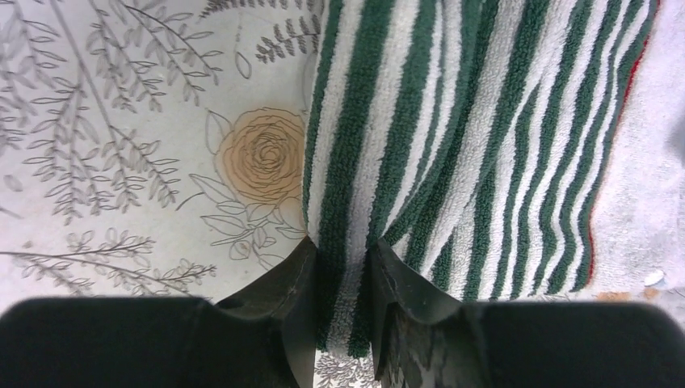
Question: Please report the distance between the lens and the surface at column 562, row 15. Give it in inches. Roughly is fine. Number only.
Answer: 6

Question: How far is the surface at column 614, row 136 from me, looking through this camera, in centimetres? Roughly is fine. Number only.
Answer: 19

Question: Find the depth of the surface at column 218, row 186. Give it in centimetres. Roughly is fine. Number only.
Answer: 14

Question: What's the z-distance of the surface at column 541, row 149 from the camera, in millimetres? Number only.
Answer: 174

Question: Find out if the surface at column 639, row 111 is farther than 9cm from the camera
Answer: Yes

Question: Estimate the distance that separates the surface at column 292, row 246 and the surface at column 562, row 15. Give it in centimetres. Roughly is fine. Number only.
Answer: 16

